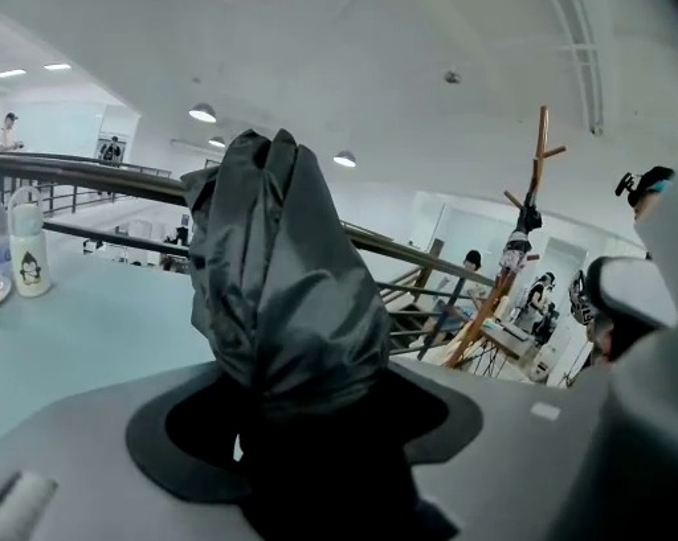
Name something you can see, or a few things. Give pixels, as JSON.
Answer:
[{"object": "folded black fabric umbrella", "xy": [277, 273]}]

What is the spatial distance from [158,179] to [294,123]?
17.597 feet

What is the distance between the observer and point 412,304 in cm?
350.6

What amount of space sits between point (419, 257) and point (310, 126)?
16.546 feet

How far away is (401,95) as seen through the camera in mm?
2810

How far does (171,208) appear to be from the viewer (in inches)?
222.22

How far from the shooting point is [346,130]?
14.263ft

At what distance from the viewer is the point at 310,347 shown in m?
0.088

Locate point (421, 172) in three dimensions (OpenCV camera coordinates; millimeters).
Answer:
(1709, -1941, 3708)

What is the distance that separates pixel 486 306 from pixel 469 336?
0.131 metres

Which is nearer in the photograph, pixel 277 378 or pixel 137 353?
pixel 277 378

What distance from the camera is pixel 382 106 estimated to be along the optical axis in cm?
322.9

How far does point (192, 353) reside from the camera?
0.298 m

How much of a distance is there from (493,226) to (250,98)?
6151mm

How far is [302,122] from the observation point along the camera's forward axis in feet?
14.184

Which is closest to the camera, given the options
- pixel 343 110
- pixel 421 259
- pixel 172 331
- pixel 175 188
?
pixel 172 331

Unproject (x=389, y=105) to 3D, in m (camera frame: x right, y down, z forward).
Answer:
(1.070, -3.111, 3.130)

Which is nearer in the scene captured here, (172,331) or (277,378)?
(277,378)
